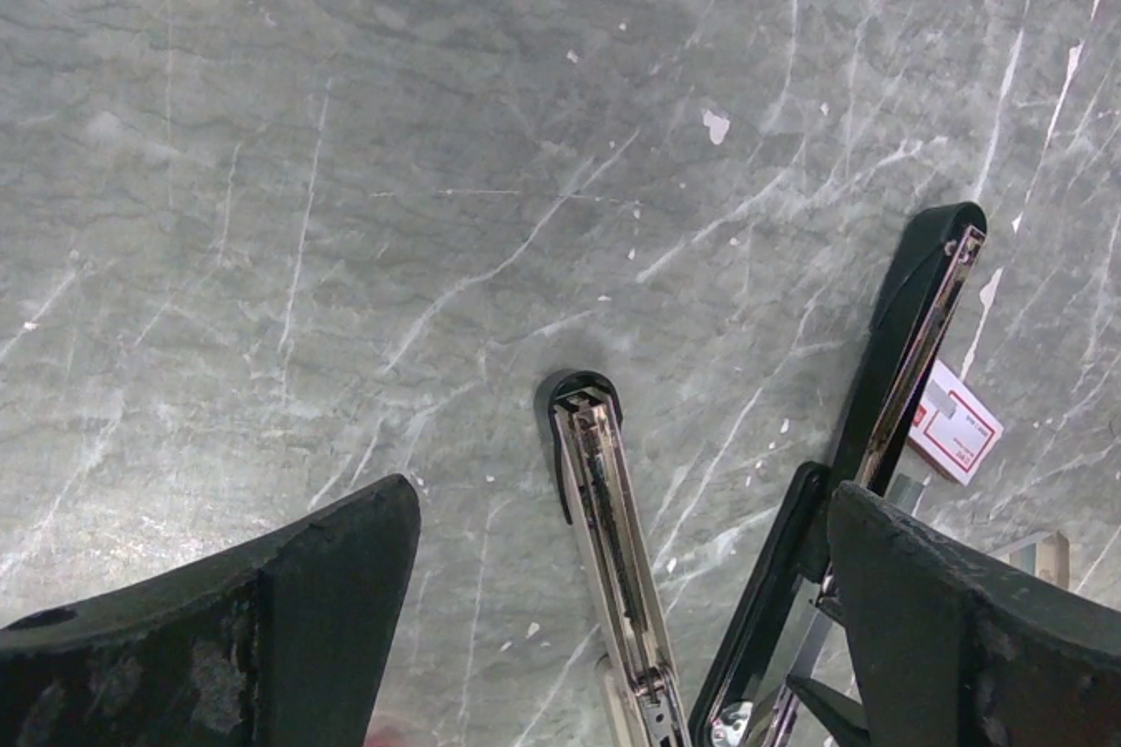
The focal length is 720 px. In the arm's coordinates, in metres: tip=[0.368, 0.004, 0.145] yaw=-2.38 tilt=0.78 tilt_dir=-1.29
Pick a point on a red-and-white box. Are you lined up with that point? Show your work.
Red-and-white box: pixel (957, 430)
Going straight down, the gripper lands at: (482, 377)
Offset right in the image ≈ 0.237 m
Offset up in the image ≈ -0.041 m
Image right, in the arm's axes = (cos(yaw), sin(yaw)) = (cos(-2.38), sin(-2.38)) = (-0.724, -0.690)
Image up, in the arm's axes = (-sin(yaw), cos(yaw)) = (0.690, -0.724)
Move = offset right · image right + offset up · image up = 0.237 · (-0.724, -0.690) + (-0.041) · (0.690, -0.724) = (-0.200, -0.134) m
Goal = tip + move = (0.368, 0.004) + (-0.200, -0.134) = (0.168, -0.130) m
Distance to move = √((-0.200)² + (-0.134)²) = 0.241 m
Lined up (within 0.02 m)? 0.241 ≥ 0.02, so no
